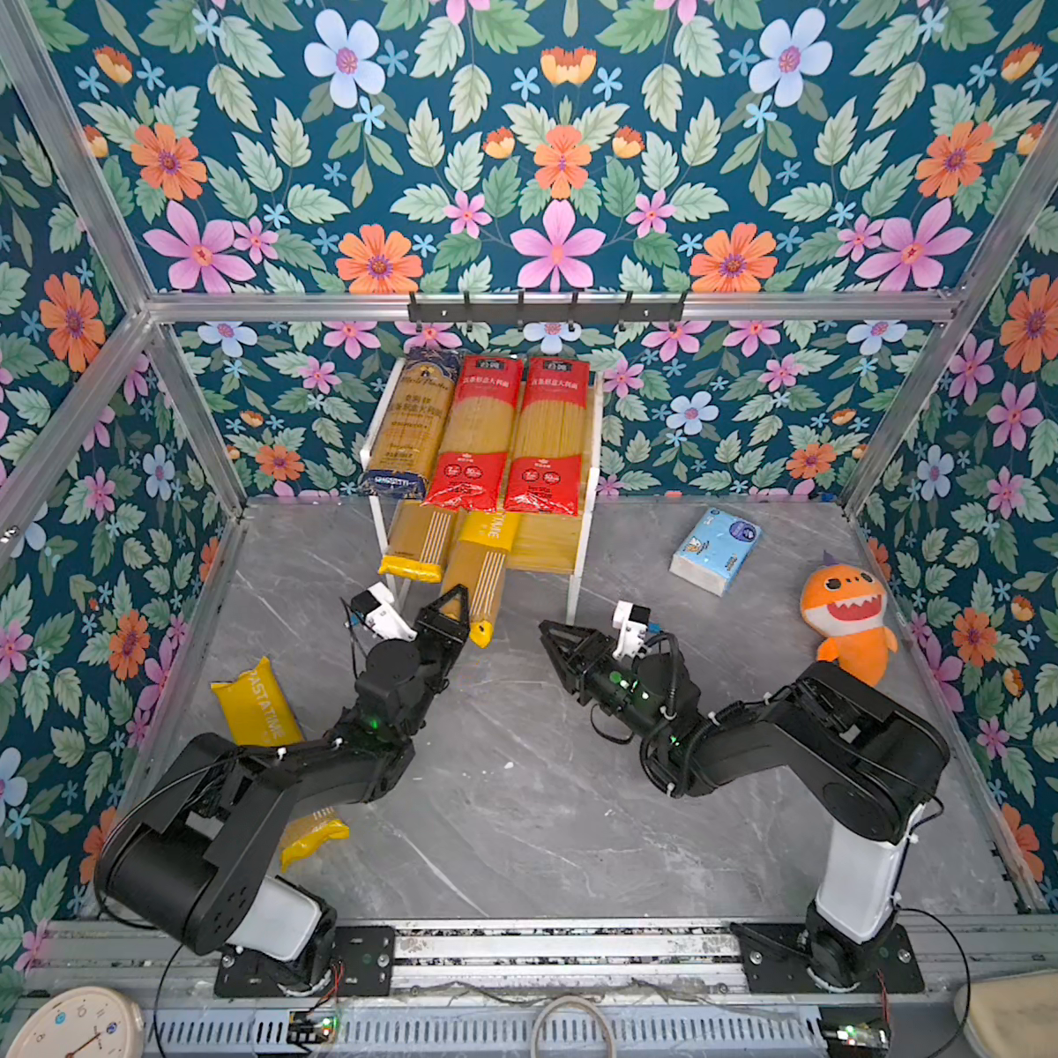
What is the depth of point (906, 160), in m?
0.81
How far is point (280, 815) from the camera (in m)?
0.48
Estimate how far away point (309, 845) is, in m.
0.84
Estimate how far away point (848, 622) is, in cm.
97.9
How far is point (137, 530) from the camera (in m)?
0.98
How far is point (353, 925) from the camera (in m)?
0.78
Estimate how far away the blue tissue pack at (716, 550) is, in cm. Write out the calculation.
Edges: (689, 533), (743, 566)
Physical size ≈ 10.3 cm
Size in the image = √((743 - 689)² + (566 - 533)²) = 63 px
Focal length ≈ 650 px
Depth = focal length · physical size / size in the image = 650 · 10.3 / 63 = 106.3 cm
